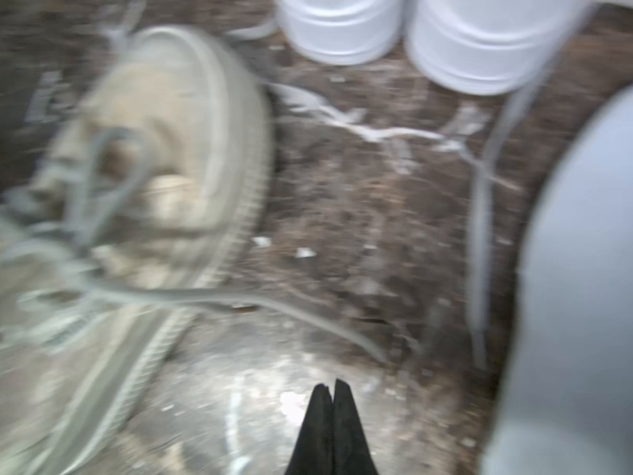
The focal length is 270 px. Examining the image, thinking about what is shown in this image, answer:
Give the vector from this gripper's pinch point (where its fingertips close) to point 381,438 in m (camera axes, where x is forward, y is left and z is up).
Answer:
(0.049, -0.032, -0.051)

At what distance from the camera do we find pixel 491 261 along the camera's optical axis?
0.143 m

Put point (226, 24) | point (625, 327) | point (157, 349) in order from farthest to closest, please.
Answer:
point (226, 24) > point (157, 349) > point (625, 327)

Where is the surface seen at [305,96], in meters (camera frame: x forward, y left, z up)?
(0.171, 0.006, 0.083)

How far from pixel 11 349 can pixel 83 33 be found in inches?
8.04

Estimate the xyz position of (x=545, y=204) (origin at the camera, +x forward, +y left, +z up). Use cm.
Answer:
(13.4, -11.9, 1.6)

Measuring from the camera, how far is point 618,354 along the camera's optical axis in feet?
0.375

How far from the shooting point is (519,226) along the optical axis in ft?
0.467

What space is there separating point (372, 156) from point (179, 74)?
10.6 centimetres

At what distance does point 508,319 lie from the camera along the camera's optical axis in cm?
13.9

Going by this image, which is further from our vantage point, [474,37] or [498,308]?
[498,308]

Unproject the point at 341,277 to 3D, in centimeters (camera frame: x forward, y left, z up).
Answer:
(15.6, -1.5, -2.2)

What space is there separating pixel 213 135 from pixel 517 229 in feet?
0.540

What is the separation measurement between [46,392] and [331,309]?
0.447 feet

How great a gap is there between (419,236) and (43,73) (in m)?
0.285

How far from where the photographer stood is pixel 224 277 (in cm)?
16.2

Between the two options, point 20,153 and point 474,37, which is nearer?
point 474,37

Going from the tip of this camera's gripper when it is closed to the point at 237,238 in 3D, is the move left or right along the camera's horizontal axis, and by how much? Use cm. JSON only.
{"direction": "left", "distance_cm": 5.0}

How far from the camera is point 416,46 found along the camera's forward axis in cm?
14.7

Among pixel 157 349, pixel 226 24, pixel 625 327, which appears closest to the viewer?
pixel 625 327

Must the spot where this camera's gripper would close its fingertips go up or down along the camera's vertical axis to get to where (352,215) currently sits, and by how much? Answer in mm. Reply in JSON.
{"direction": "up", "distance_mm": 65}

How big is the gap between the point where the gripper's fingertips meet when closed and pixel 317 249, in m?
0.081

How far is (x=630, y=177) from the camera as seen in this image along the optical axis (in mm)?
126

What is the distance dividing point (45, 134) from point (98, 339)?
0.532 ft

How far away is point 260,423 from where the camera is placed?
0.155 meters

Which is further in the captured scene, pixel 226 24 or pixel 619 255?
pixel 226 24

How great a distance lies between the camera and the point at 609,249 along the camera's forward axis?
0.405ft
